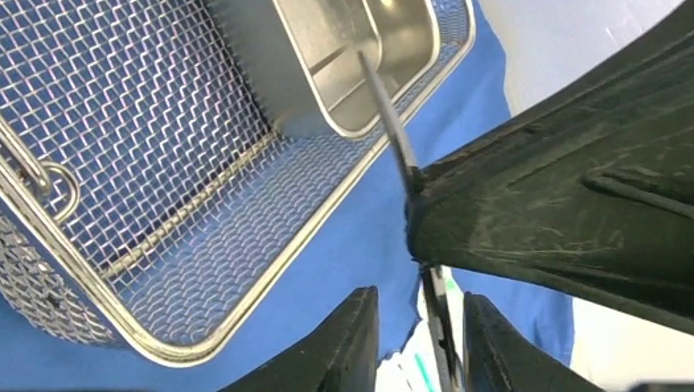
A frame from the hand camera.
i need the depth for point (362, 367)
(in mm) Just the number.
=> 110
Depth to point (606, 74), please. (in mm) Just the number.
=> 110
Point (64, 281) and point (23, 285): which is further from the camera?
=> point (23, 285)
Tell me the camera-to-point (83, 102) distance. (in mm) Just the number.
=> 243
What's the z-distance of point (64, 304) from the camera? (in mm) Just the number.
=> 183
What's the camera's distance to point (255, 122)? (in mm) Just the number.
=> 320
